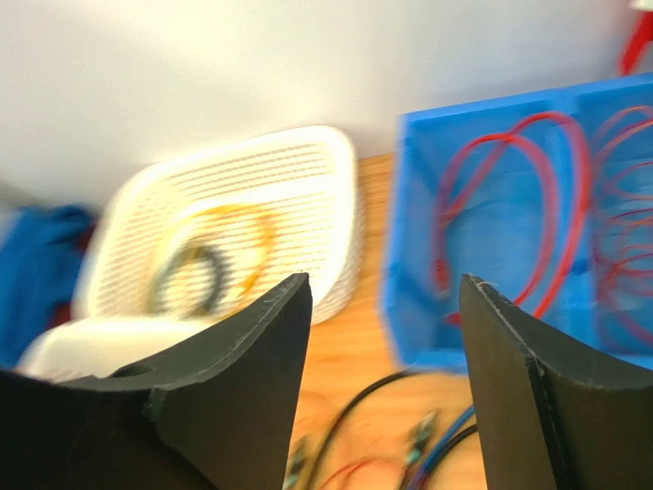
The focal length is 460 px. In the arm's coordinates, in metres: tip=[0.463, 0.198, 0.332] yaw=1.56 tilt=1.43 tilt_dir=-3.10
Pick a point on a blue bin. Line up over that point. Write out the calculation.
Blue bin: at (408, 247)
Where the gripper would land: (521, 422)
Offset right in the image: about -0.067 m
Offset up in the image: about 0.141 m
Image right, in the arm's axes = (cos(yaw), sin(yaw)) = (cos(1.56), sin(1.56)) = (0.011, 1.000)
Image up, in the arm's axes = (-sin(yaw), cos(yaw)) = (-1.000, 0.011)
Move = offset right * image right + offset up * image up = -0.067 * (0.011, 1.000) + 0.141 * (-1.000, 0.011) = (-0.142, -0.065) m
Goal = tip + move = (0.463, 0.198) + (-0.142, -0.065) = (0.321, 0.133) m
Length of the move = sqrt((-0.142)^2 + (-0.065)^2) = 0.156 m
Lined up before the move (within 0.02 m)? 0.156 >= 0.02, so no
